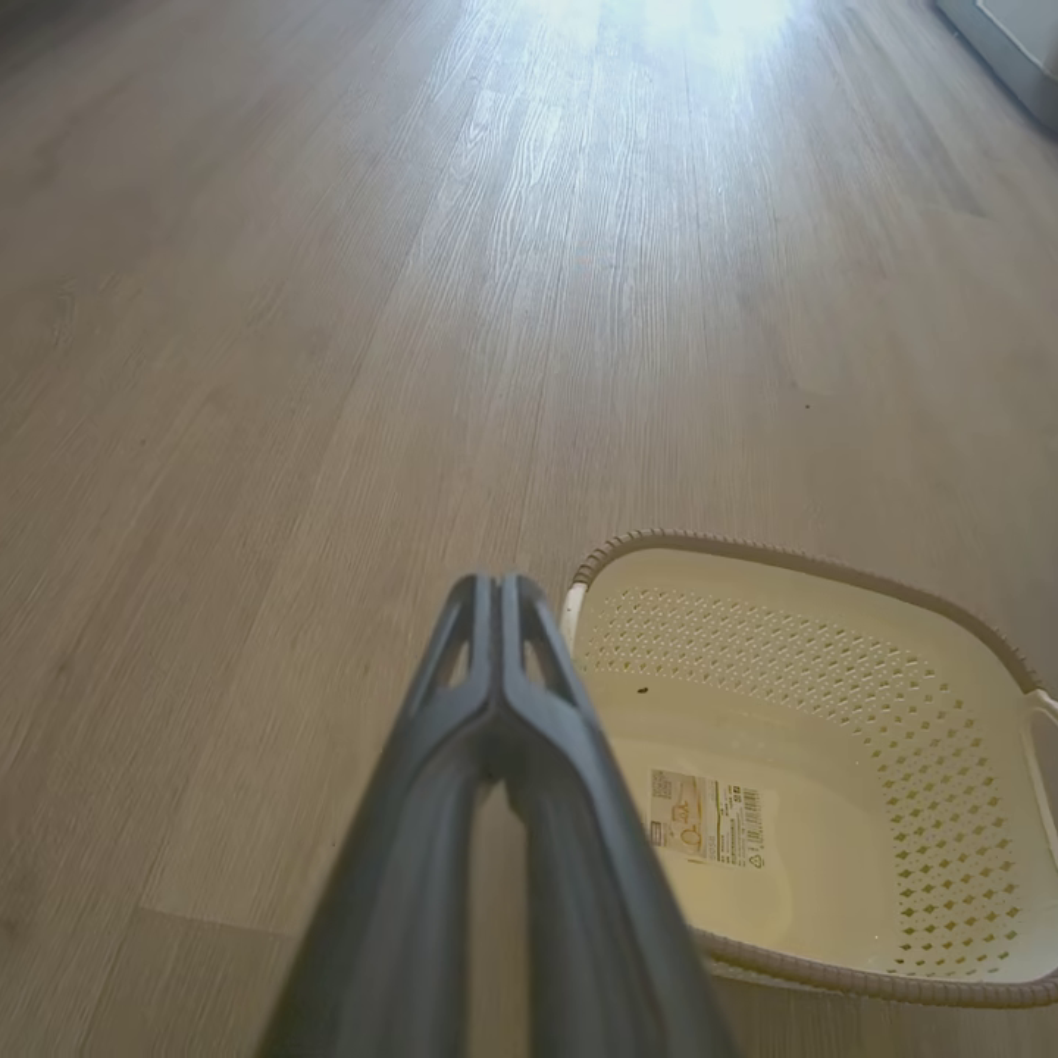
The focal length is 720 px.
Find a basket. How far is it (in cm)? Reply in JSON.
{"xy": [847, 692], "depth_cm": 51.9}
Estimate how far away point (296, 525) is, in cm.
60.4
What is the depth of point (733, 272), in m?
0.97
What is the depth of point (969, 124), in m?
1.52
